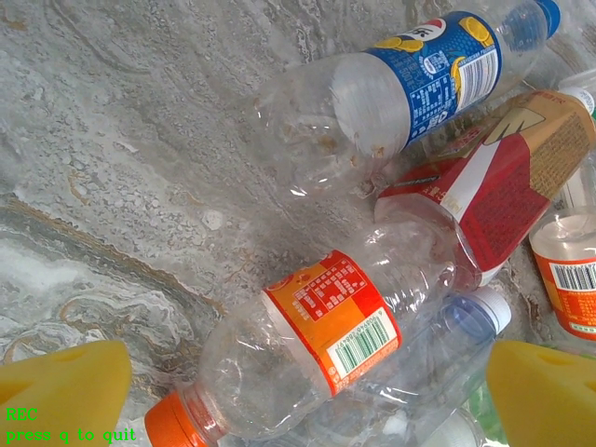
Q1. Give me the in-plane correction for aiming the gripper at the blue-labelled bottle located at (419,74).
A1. 0.053 m right and 0.061 m up to line up with the blue-labelled bottle located at (419,74).

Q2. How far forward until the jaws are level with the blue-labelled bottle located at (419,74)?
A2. 0.118 m from the fingertips.

